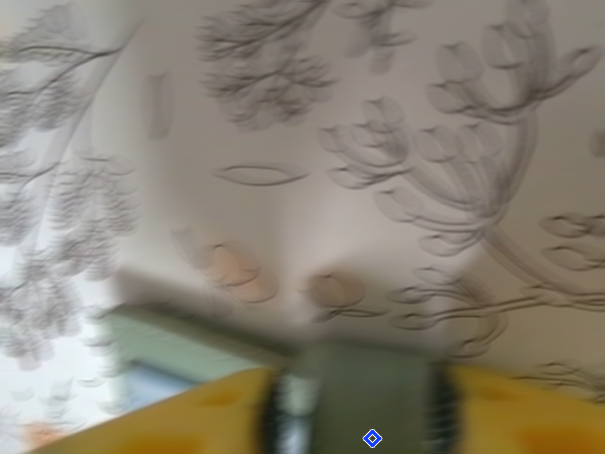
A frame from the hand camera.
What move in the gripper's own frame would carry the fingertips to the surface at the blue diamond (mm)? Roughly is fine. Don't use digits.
right: two millimetres, then down: two millimetres, then back: seven millimetres
